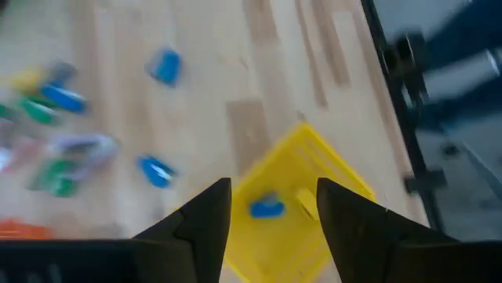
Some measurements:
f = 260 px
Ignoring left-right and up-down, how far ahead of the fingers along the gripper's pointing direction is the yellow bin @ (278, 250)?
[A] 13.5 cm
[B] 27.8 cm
A
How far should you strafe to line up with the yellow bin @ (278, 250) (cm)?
1.9 cm right.
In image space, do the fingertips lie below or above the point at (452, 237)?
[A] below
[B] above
B
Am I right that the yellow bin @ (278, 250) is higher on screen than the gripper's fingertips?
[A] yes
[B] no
B
